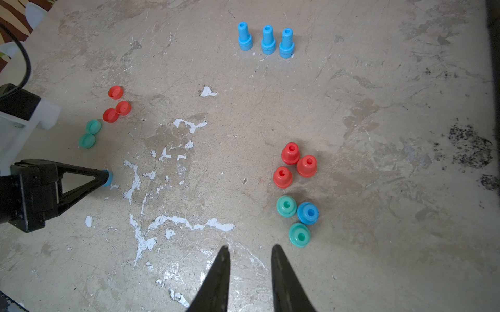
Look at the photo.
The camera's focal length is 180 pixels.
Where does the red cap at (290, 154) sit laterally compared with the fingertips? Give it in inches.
2.1 inches to the right.
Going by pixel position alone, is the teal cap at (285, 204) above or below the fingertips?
Above.
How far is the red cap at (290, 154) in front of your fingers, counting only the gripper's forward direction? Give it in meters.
0.142 meters.
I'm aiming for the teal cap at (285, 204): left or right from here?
Right.
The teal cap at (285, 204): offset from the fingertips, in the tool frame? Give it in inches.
1.7 inches to the right / 2.2 inches down / 4.0 inches forward.
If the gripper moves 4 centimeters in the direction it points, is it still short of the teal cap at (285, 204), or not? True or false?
True.
